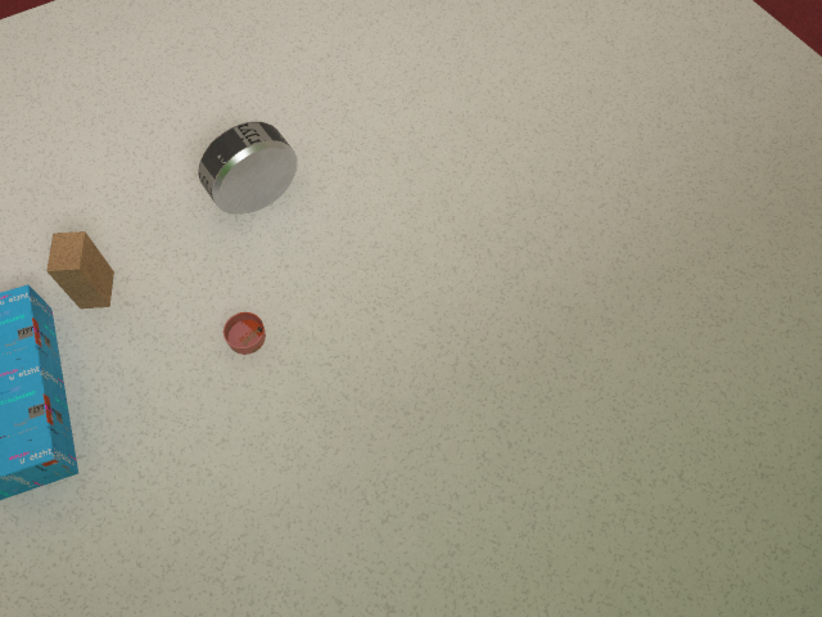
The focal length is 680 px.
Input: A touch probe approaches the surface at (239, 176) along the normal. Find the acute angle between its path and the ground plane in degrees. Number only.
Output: 0
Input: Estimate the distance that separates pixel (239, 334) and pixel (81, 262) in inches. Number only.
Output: 5
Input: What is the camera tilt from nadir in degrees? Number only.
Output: 27
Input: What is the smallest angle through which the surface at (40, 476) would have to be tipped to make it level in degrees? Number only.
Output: 90
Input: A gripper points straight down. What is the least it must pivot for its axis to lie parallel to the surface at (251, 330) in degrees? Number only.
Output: 90
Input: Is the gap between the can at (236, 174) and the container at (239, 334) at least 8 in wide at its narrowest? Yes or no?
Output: No
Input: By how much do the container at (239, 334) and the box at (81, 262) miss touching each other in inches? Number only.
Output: 4
